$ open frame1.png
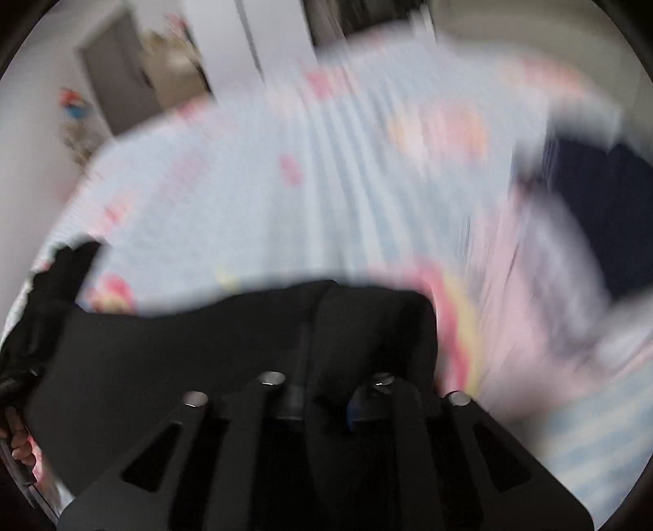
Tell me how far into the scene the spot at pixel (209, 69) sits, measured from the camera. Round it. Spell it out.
Four feet.
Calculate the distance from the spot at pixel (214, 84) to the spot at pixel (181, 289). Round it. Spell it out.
Six feet.
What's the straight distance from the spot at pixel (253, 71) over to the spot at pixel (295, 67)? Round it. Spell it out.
One foot.
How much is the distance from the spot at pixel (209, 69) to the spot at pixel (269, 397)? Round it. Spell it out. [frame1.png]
Seven feet.
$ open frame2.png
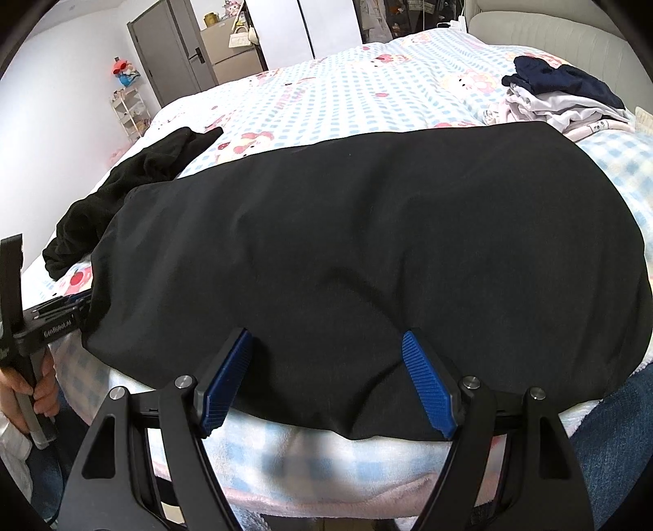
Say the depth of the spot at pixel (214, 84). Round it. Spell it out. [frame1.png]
Four feet.
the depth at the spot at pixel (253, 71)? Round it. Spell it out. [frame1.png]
Four feet.
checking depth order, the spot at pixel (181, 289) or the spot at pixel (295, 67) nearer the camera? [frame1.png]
The spot at pixel (181, 289).
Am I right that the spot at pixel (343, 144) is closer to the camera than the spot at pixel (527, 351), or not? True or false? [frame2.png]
False.
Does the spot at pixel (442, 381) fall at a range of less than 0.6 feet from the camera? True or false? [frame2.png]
True.
